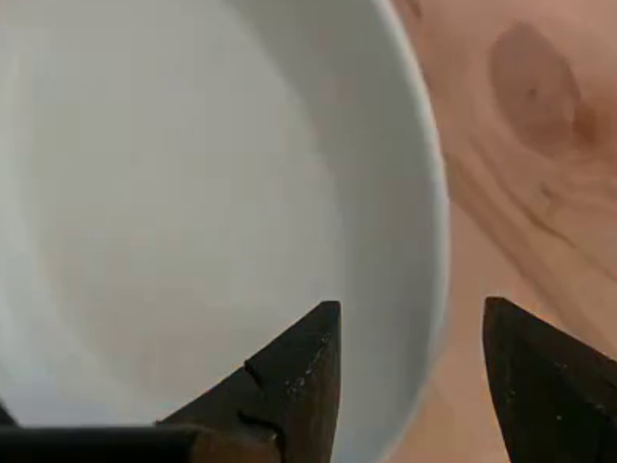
The white plate at [173, 161], relative to the gripper: left side or right side?
left

After a 4.5 inches push forward along its pointing axis, is the end effector still shy of the white plate at [173, 161]? Yes or no?
no

